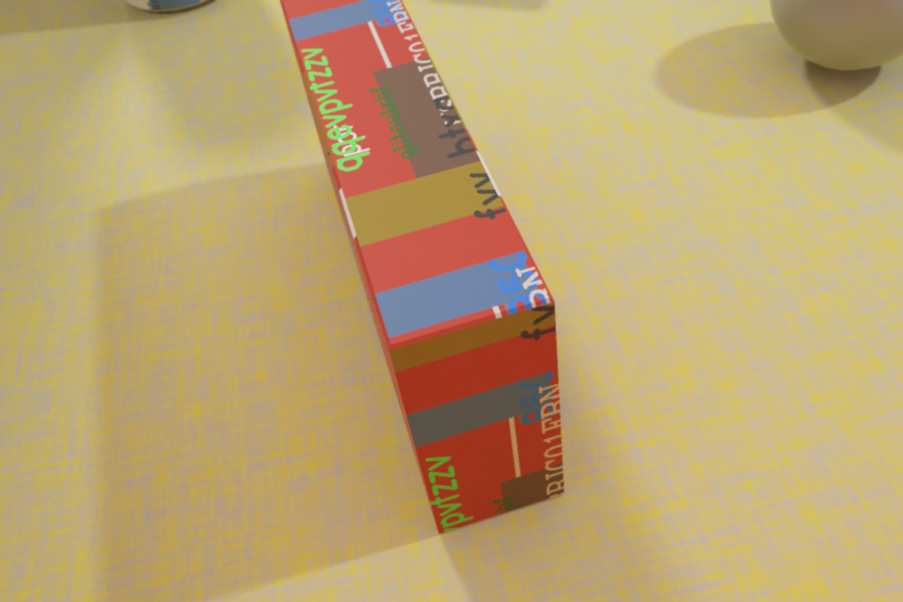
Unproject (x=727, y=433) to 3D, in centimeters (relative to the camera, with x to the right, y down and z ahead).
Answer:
(8.1, 3.9, 26.1)

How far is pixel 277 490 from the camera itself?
26.6cm

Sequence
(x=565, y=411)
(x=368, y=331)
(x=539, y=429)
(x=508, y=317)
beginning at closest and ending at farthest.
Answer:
(x=508, y=317) → (x=539, y=429) → (x=565, y=411) → (x=368, y=331)

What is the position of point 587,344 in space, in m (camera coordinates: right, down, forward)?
(0.044, 0.014, 0.289)

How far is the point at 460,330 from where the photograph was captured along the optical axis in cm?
19.1

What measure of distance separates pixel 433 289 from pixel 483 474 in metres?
0.06

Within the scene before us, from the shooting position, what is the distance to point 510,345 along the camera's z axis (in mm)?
199

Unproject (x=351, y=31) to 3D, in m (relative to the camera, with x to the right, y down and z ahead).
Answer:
(-0.031, -0.083, 0.276)

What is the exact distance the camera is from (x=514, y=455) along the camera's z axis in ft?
0.76

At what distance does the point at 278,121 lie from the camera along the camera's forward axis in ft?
1.29

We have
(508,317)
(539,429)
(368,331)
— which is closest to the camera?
(508,317)

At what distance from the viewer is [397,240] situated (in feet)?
0.69

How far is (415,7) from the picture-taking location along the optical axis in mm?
444

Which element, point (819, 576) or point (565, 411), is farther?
point (565, 411)

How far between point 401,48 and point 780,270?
0.15 meters

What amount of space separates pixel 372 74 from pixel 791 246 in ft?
0.51

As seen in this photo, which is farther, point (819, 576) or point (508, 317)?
point (819, 576)

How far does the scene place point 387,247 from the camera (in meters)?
0.21

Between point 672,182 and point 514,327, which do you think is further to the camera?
point 672,182

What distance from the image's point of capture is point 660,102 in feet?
1.21

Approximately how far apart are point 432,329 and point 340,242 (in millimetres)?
153

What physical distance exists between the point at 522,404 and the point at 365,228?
57mm

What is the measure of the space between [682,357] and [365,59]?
0.440 ft
